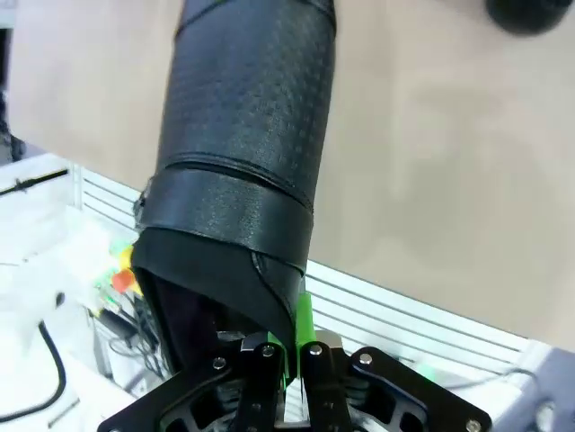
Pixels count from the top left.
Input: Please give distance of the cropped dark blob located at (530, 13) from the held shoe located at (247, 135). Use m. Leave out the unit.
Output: 0.30
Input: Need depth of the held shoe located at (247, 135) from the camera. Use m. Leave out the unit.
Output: 0.10
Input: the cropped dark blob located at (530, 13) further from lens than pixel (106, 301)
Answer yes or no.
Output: No.
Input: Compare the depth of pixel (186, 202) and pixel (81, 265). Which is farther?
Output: pixel (81, 265)
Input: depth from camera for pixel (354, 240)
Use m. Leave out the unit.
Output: 0.32
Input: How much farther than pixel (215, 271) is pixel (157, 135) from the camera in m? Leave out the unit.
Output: 0.26
